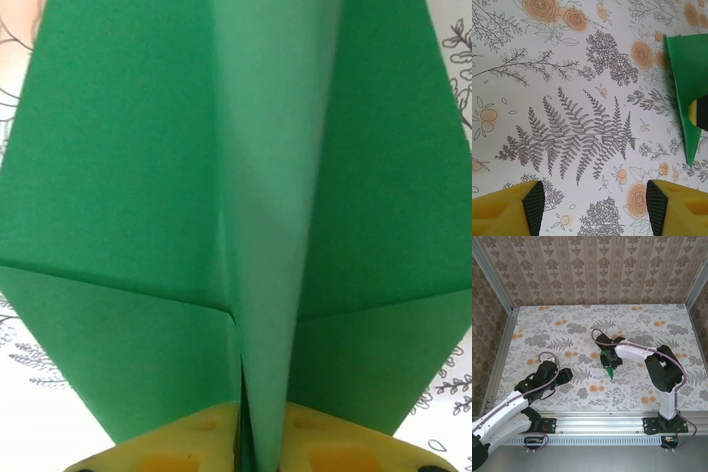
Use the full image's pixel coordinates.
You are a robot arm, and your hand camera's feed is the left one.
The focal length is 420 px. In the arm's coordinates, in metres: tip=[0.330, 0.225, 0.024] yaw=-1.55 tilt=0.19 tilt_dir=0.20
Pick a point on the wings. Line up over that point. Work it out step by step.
Wings: at (117, 195)
Spot straight below the gripper: (256, 390)
Error right in the picture ≈ -0.024 m
Error up in the picture ≈ 0.051 m
Picture right, in the arm's axes = (cos(yaw), sin(yaw)) = (cos(-1.55), sin(-1.55)) = (0.021, -1.000)
Picture up, in the arm's axes = (-sin(yaw), cos(yaw)) = (1.000, 0.021)
Move = error right × picture right + error up × picture up = -0.024 × (0.021, -1.000) + 0.051 × (1.000, 0.021) = (0.050, 0.025) m
Target = tip + move = (0.330, 0.225) + (0.050, 0.025) = (0.380, 0.250) m
Length of the move = √(0.050² + 0.025²) = 0.056 m
Lined up to begin with (within 0.02 m)? 0.056 ≥ 0.02, so no
